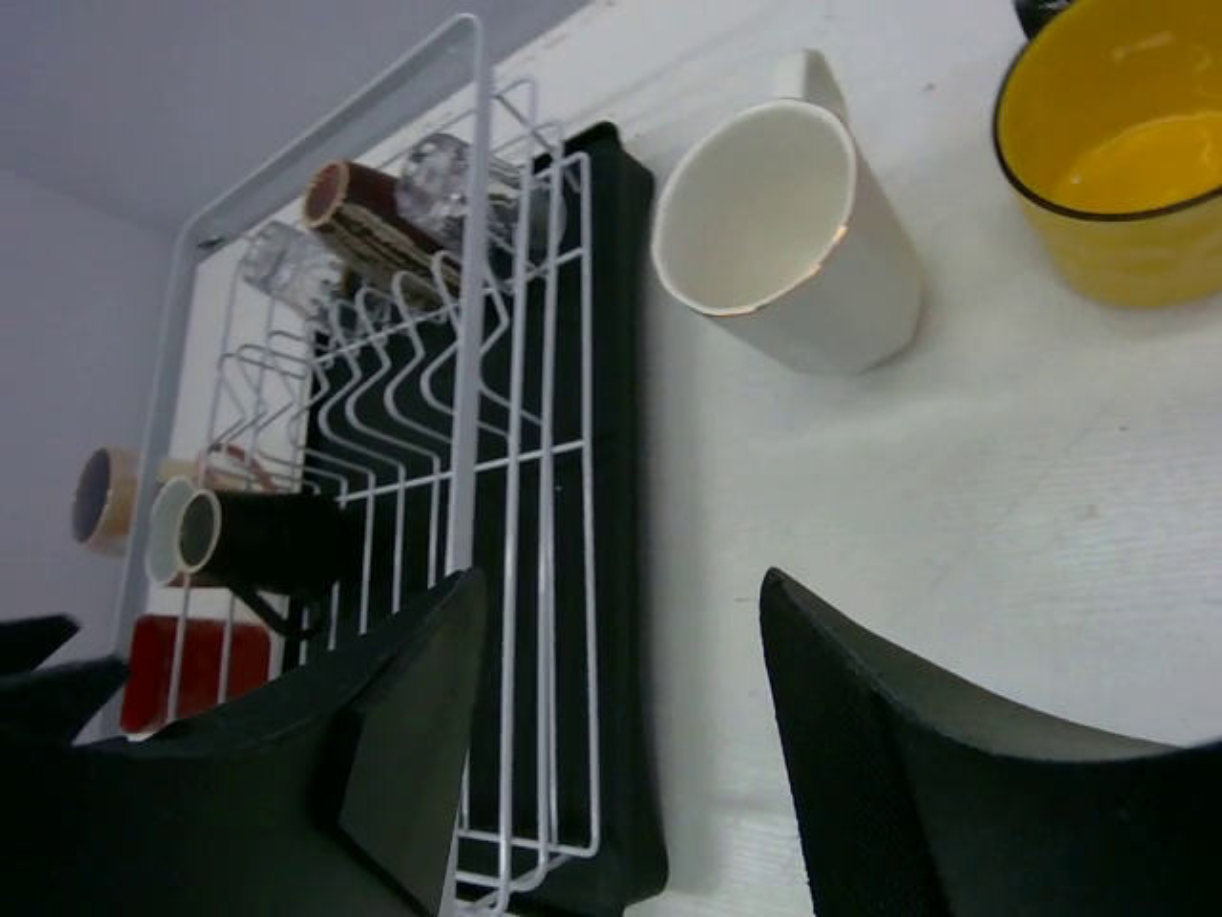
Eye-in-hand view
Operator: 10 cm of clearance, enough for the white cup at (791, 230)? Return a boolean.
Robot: True
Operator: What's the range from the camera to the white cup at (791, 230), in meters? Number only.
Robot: 0.322
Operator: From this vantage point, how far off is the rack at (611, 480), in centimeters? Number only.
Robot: 36.9
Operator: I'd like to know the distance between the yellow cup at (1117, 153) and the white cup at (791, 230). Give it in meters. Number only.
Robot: 0.127
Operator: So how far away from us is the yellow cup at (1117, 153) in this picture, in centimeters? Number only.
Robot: 28.9
